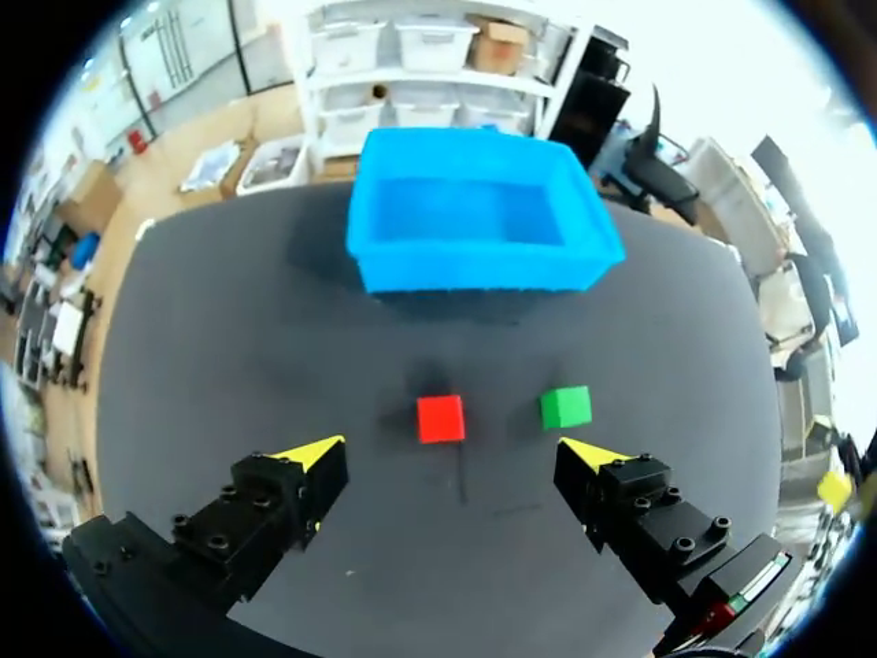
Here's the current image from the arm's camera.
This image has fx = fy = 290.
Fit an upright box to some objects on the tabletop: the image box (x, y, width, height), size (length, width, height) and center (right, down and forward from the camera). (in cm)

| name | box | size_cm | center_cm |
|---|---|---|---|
| green cube | [540, 385, 52, 44] | [3.4, 3.1, 2.8] | [10.3, 6.5, 21.5] |
| blue plastic bin | [347, 127, 278, 165] | [23.0, 17.4, 6.9] | [4.2, -12.2, 26.0] |

